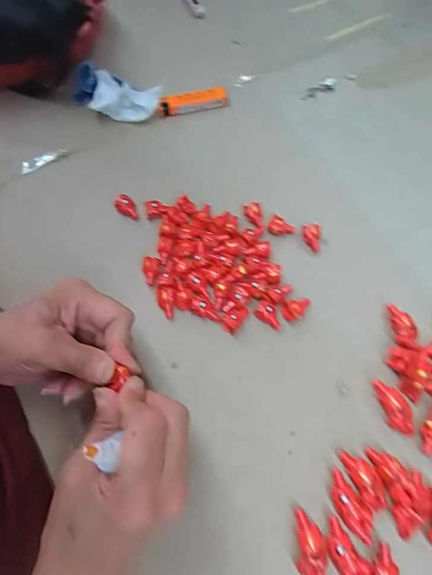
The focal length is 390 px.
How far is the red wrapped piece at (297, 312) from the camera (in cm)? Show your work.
Endpoints: (281, 308), (308, 308)
Real span ≈ 2.3 cm
Apparent span = 308 - 281 = 27 px
Distance from the camera = focal length * real span / apparent span = 390 * 2.3 / 27 = 33.2 cm
